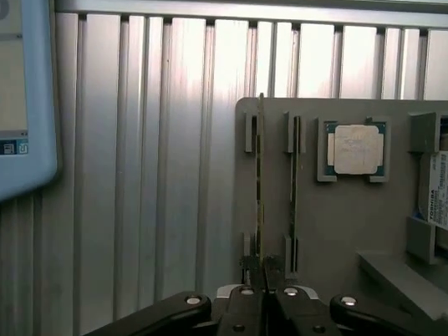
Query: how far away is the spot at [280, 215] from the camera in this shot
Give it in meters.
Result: 0.302 m
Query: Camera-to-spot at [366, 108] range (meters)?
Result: 0.294 m
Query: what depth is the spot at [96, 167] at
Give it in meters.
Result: 0.314 m
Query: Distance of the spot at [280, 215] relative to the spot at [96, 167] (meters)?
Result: 0.178 m
